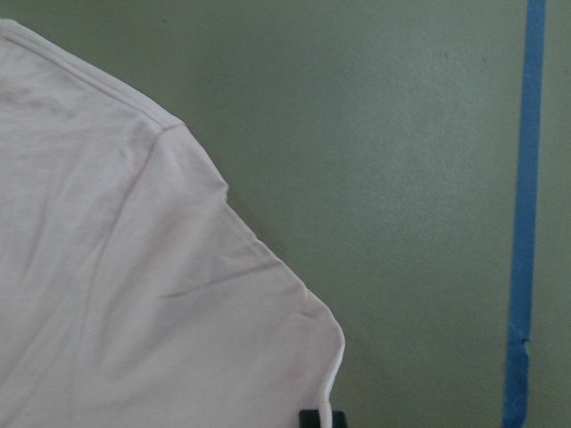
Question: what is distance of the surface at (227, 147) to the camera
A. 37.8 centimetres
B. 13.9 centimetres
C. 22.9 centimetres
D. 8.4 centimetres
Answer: C.

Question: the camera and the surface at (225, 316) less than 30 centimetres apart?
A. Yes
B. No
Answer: A.

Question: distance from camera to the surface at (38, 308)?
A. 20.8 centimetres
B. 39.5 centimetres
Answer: A.

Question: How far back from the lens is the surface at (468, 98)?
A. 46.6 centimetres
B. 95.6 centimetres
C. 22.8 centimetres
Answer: C.

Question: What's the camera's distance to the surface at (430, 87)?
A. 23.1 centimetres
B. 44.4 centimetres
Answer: A.

